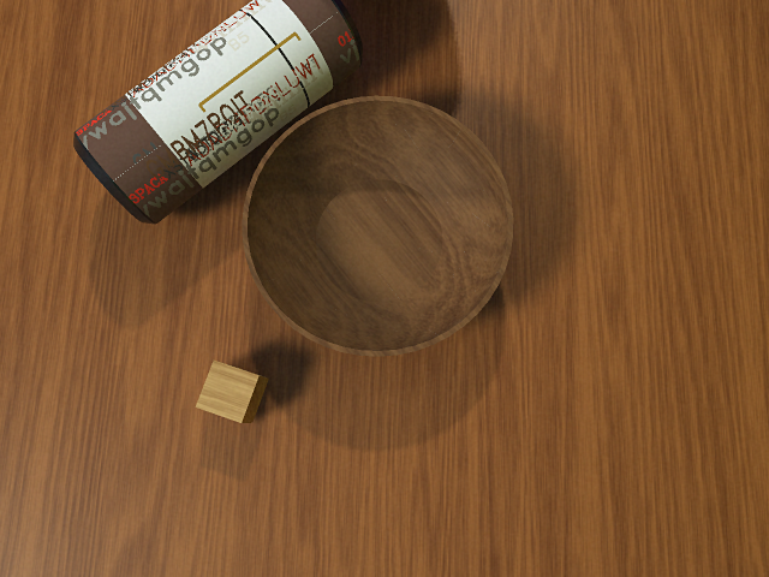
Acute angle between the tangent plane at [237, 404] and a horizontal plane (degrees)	0
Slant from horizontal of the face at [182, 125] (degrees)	28
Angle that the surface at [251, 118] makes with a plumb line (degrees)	27
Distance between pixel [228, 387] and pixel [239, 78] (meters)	0.136
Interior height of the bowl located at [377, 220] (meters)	0.031
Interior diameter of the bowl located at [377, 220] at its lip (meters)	0.116
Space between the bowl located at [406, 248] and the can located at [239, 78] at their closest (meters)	0.010
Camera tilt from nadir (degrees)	11
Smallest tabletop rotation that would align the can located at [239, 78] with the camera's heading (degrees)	55
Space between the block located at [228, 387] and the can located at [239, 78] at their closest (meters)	0.071
